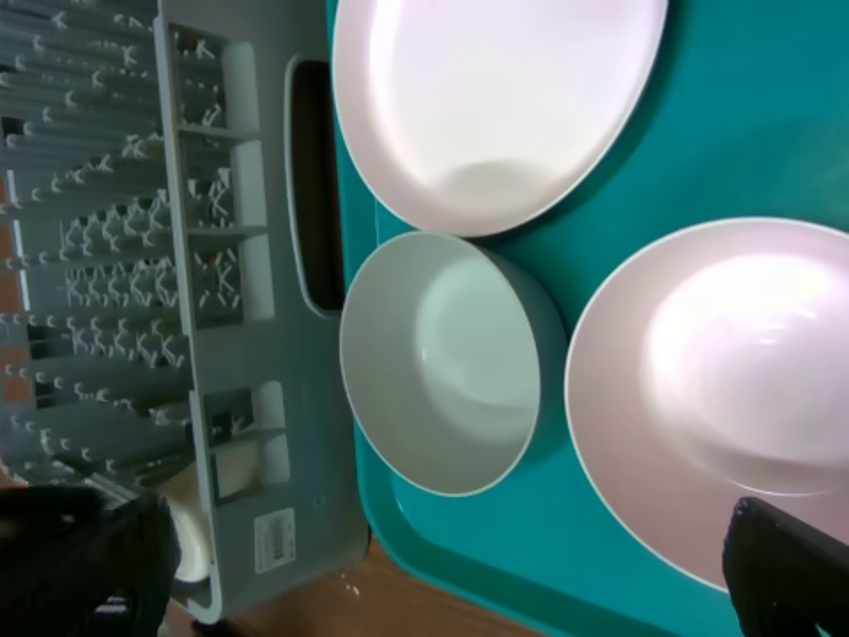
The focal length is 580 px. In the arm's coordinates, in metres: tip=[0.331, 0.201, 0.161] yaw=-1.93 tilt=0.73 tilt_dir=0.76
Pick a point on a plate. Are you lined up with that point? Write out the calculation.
Plate: pixel (780, 372)
Where the gripper would land, going straight down: (713, 364)
Error right in the picture ≈ 0.022 m
Error up in the picture ≈ 0.001 m
Picture right, in the arm's axes = (cos(yaw), sin(yaw)) = (cos(-1.93), sin(-1.93)) = (-0.352, -0.936)
Picture up, in the arm's axes = (-sin(yaw), cos(yaw)) = (0.936, -0.352)
Move = error right × picture right + error up × picture up = 0.022 × (-0.352, -0.936) + 0.001 × (0.936, -0.352) = (-0.007, -0.021) m
Target = tip + move = (0.331, 0.201) + (-0.007, -0.021) = (0.324, 0.180) m
Distance to move = √((-0.007)² + (-0.021)²) = 0.022 m
Lined up (within 0.02 m)? 0.022 ≥ 0.02, so no
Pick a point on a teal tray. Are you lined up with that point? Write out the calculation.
Teal tray: pixel (761, 135)
Where the gripper would land, going straight down: (713, 364)
Error right in the picture ≈ 0.010 m
Error up in the picture ≈ 0.085 m
Picture right, in the arm's axes = (cos(yaw), sin(yaw)) = (cos(-1.93), sin(-1.93)) = (-0.352, -0.936)
Picture up, in the arm's axes = (-sin(yaw), cos(yaw)) = (0.936, -0.352)
Move = error right × picture right + error up × picture up = 0.010 × (-0.352, -0.936) + 0.085 × (0.936, -0.352) = (0.076, -0.039) m
Target = tip + move = (0.331, 0.201) + (0.076, -0.039) = (0.407, 0.162) m
Distance to move = √(0.076² + (-0.039)²) = 0.085 m
Lined up (within 0.02 m)? 0.085 ≥ 0.02, so no
